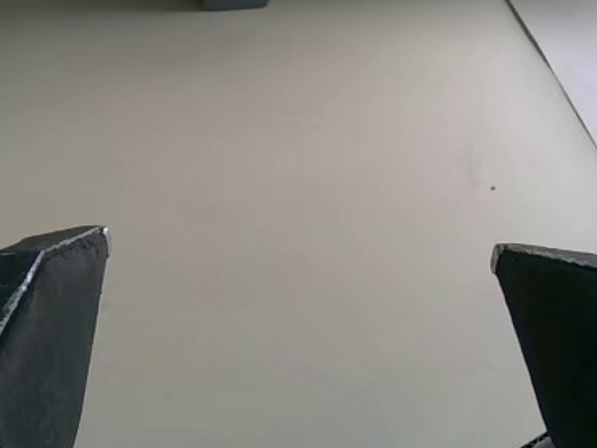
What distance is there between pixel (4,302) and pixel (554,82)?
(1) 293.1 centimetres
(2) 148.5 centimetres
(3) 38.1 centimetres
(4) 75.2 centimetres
3
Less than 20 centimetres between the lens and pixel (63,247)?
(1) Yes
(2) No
1
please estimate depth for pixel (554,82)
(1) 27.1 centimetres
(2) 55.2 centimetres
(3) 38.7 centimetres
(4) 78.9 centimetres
3
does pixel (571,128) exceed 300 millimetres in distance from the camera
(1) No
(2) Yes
2
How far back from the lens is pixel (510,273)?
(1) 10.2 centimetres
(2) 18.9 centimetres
1
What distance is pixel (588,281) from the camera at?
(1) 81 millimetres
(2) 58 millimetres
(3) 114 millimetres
1
